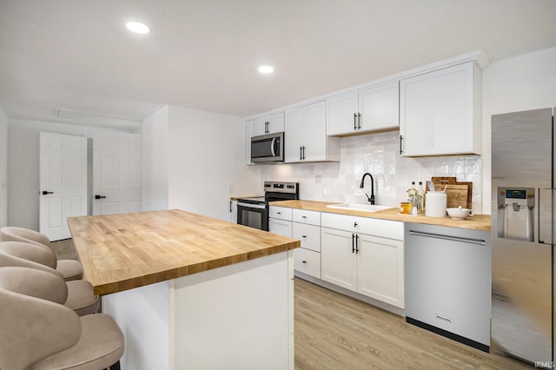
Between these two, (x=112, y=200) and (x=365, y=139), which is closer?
(x=365, y=139)

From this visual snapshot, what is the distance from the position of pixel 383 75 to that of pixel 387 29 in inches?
36.5

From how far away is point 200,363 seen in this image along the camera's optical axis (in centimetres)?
115

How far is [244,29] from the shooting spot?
1925mm

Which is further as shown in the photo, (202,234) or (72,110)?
(72,110)

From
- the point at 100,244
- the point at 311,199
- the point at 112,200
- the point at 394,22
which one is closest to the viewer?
the point at 100,244

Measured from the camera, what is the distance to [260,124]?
4543mm

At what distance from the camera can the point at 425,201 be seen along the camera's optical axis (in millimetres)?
2590

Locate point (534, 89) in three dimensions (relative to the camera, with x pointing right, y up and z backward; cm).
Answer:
(216, 80, -230)

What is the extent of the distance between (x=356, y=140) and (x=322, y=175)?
72 centimetres

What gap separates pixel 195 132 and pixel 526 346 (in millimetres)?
4257

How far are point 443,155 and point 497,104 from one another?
621 millimetres

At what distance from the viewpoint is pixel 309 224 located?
3238mm

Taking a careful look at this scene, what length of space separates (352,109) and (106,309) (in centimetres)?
304

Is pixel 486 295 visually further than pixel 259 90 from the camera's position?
No

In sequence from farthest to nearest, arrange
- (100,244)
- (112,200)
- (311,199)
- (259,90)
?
(112,200), (311,199), (259,90), (100,244)

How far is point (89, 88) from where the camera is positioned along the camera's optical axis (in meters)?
3.21

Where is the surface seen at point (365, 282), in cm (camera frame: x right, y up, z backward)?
(86, -96, -269)

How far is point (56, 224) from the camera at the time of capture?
207 inches

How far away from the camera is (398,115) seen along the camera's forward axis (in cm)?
277

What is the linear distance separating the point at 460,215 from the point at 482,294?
1.96 feet

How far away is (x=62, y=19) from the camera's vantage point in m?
1.81

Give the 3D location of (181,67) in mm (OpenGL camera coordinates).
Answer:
(-919, 1117, -2594)
